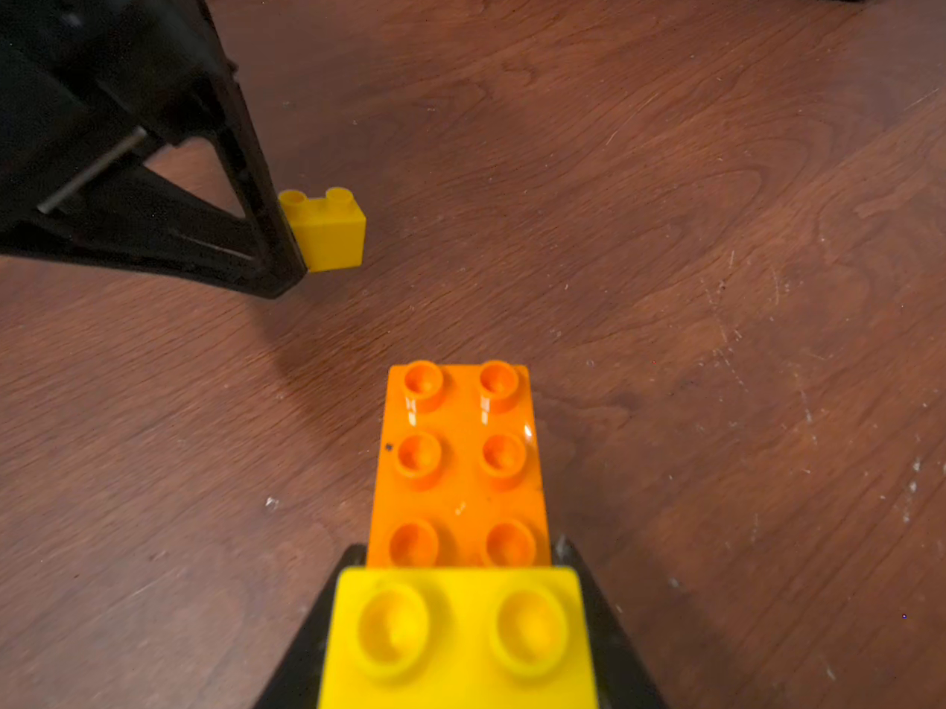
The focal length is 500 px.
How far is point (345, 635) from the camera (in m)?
0.060
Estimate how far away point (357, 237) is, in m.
0.171
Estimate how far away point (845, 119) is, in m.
0.259
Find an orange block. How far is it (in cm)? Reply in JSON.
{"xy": [456, 512], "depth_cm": 8.3}
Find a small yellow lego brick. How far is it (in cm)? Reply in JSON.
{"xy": [456, 649], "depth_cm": 6.0}
